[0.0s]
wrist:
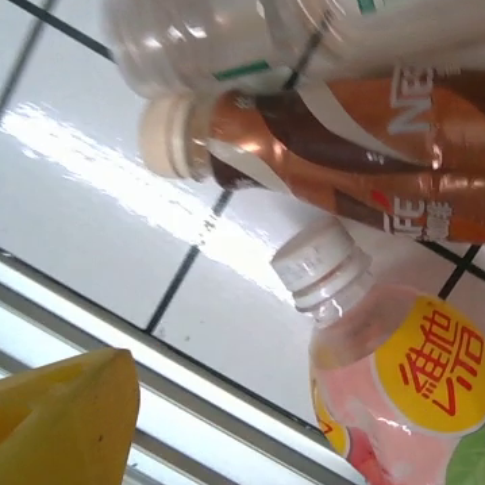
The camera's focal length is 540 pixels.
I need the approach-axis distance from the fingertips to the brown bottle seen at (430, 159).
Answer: 7.5 cm
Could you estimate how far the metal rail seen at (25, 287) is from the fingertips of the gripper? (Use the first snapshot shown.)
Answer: 19.0 cm
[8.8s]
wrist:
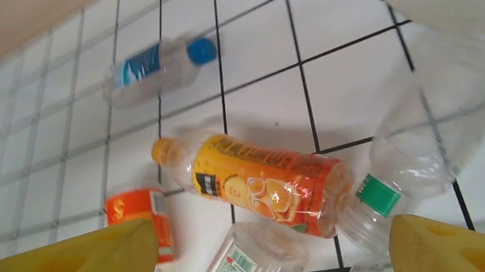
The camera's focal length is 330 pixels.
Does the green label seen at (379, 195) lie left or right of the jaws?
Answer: right
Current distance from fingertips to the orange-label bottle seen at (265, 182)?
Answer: 16.2 cm
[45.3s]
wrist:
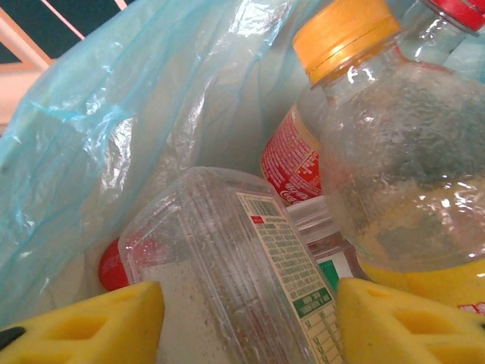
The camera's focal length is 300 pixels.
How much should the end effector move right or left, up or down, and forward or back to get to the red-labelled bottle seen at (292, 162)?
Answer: 2.4 cm to the right, 1.2 cm up, 7.9 cm forward
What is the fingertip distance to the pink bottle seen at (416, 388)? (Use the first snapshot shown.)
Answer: 8.6 cm
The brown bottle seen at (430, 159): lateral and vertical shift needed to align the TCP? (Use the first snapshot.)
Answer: 3.4 cm to the right, 0.7 cm up
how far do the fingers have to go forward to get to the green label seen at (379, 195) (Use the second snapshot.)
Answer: 10.9 cm
